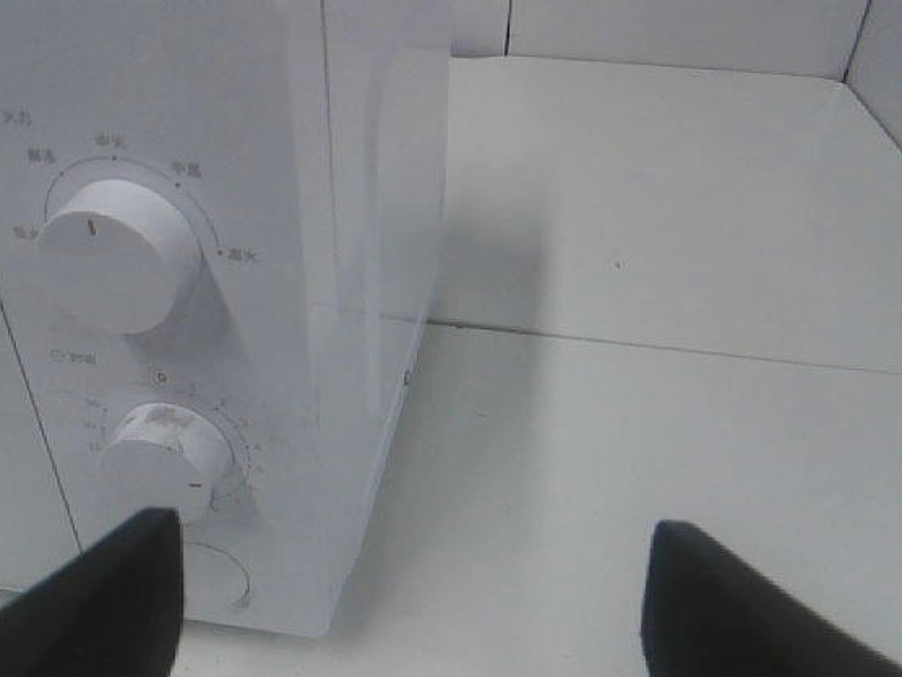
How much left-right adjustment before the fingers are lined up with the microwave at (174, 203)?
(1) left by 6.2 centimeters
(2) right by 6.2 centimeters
(1) left by 6.2 centimeters
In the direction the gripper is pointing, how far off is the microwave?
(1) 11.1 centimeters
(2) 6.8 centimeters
(1) 11.1 centimeters
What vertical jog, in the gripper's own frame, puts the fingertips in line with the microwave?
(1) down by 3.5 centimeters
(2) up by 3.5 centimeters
(2) up by 3.5 centimeters
